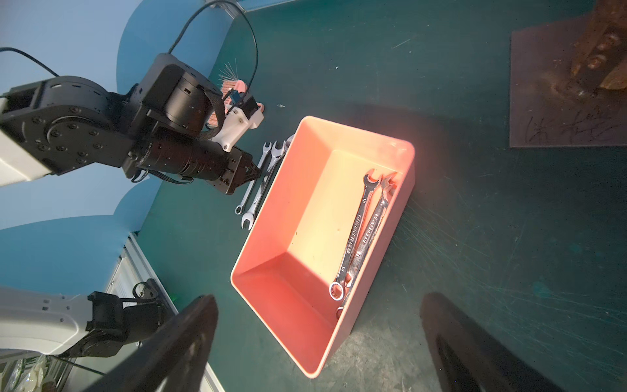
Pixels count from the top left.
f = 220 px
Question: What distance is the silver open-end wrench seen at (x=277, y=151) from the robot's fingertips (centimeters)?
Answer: 35.4 centimeters.

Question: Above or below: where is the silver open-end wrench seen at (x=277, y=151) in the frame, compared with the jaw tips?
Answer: Above.

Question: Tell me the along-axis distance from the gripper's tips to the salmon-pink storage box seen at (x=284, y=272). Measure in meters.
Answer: 0.192 meters.

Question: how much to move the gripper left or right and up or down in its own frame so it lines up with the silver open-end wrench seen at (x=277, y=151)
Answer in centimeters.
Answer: Left by 6.8 centimeters; down by 4.0 centimeters.

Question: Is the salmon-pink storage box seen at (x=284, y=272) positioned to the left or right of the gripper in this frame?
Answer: Left.

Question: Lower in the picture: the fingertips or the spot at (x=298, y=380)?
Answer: The spot at (x=298, y=380).

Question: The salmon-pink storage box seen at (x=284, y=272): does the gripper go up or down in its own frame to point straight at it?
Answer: Down.

